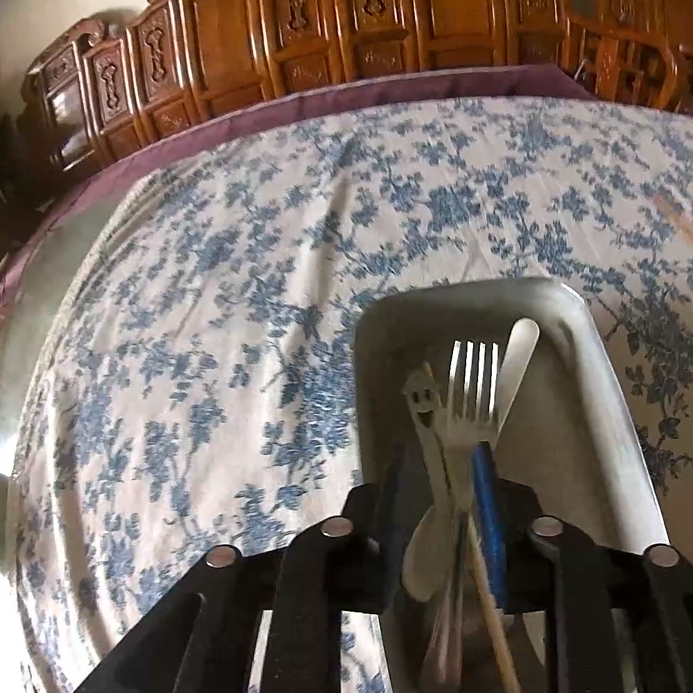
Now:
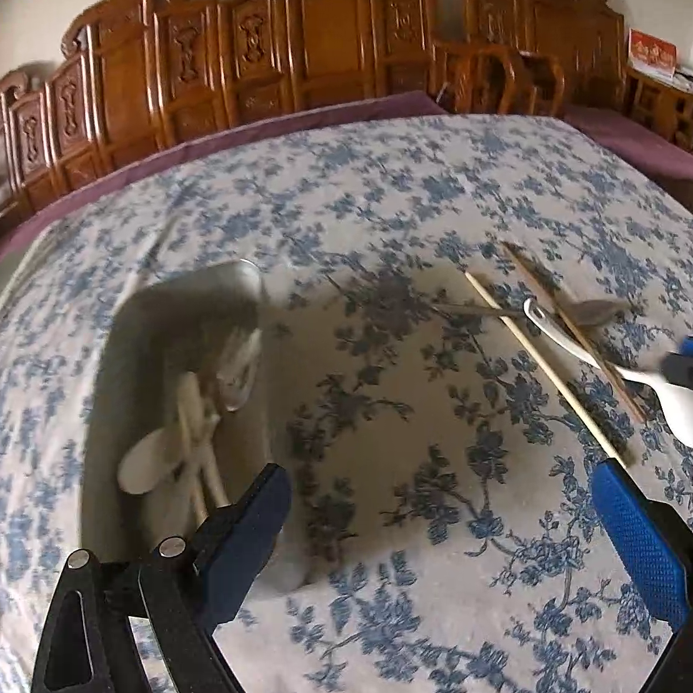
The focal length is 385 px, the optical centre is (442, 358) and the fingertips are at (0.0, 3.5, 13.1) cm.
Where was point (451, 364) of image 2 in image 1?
out of view
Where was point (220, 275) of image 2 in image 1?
[505, 292]
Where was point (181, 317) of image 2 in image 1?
[427, 330]
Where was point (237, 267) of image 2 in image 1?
[539, 288]
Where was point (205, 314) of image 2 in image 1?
[456, 326]
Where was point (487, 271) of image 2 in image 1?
out of view
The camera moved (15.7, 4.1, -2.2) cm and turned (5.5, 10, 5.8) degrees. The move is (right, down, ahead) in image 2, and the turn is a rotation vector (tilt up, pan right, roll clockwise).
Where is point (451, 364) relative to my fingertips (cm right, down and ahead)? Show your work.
In image 1: out of view, so can't triangulate
Estimated depth ≈ 25.9 cm
Right of the camera = (x - centre x) × depth / focal length = (451 - 442) × 25.9 / 385 = 0.6 cm
Down from the camera = (y - centre y) × depth / focal length = (364 - 358) × 25.9 / 385 = 0.4 cm
From the fingertips = (right, down, depth) - fingertips = (0.6, 0.4, 25.9) - (0.0, 3.5, 13.1) = (0.6, -3.1, 12.8) cm
Between the fingers? no
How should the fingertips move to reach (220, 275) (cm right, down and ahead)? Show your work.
In image 1: (505, 292)
Lens distortion: too large to triangulate
Estimated depth ≈ 23.6 cm
Right of the camera ≈ -15.8 cm
Down from the camera ≈ -5.9 cm
From the fingertips = (right, down, depth) - fingertips = (-15.8, -5.9, 23.6) - (0.0, 3.5, 13.1) = (-15.8, -9.4, 10.5) cm
Between the fingers? no
